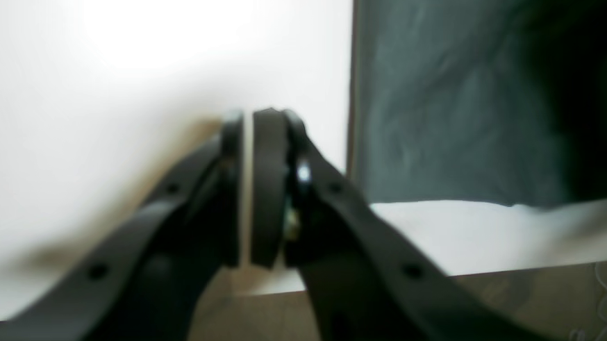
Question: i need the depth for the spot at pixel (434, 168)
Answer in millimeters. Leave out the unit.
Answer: 225

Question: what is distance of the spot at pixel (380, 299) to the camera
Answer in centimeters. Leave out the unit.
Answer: 7

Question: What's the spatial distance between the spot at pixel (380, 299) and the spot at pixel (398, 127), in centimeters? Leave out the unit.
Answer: 15

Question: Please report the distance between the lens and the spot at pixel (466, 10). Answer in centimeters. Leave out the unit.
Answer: 20

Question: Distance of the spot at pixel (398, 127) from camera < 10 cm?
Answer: no

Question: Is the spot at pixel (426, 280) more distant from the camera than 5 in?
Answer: no

